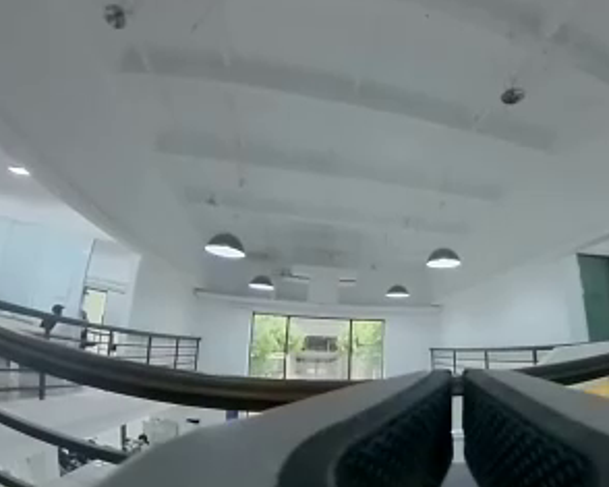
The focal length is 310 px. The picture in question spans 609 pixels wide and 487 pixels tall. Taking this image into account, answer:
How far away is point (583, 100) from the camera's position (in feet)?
7.575

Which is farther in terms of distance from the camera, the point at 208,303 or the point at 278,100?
the point at 208,303

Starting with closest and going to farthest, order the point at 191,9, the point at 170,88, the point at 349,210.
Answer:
1. the point at 191,9
2. the point at 170,88
3. the point at 349,210

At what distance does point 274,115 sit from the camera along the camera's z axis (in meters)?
3.973

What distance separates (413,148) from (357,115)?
3.105ft

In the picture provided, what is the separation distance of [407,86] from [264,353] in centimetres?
633.8

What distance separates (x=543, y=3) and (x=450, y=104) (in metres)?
1.593

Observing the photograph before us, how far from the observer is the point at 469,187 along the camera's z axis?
14.837 ft

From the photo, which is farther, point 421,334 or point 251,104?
point 421,334

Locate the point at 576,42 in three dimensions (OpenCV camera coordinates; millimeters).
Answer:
(2315, -1918, 1755)

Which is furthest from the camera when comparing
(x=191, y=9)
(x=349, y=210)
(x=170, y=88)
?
(x=349, y=210)

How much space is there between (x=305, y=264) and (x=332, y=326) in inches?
60.89

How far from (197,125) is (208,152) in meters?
0.505

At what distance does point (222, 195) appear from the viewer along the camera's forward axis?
5.955m

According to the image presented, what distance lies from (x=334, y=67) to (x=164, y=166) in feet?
11.405

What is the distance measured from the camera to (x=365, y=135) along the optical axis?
396.8 centimetres

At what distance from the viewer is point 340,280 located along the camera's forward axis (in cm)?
738.8

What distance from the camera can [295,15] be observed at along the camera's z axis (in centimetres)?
260.6

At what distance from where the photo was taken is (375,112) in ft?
11.495

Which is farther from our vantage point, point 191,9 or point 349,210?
point 349,210

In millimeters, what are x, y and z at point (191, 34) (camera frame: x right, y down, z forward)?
(-1324, -2043, 3046)

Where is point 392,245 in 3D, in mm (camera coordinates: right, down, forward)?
(1858, 63, 6683)

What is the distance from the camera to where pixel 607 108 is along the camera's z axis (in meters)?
2.248
